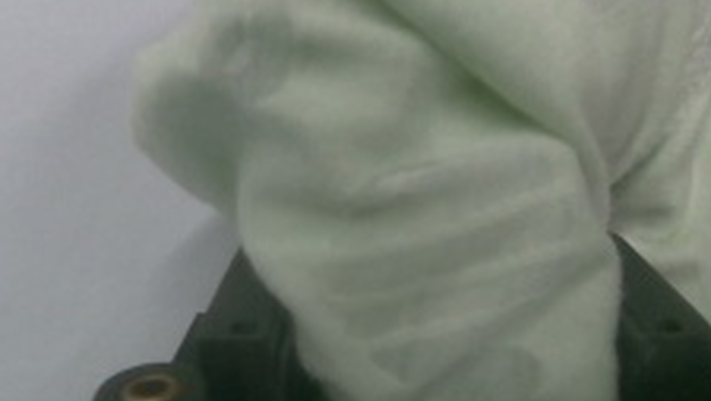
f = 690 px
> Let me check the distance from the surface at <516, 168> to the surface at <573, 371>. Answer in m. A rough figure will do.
0.02 meters.
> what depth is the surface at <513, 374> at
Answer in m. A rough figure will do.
0.07 meters.
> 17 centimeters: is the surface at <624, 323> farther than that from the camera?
Nope.
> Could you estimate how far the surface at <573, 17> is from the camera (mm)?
71 millimeters.
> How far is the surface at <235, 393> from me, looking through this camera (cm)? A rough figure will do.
7 centimeters.
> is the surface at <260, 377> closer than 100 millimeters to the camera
Yep.
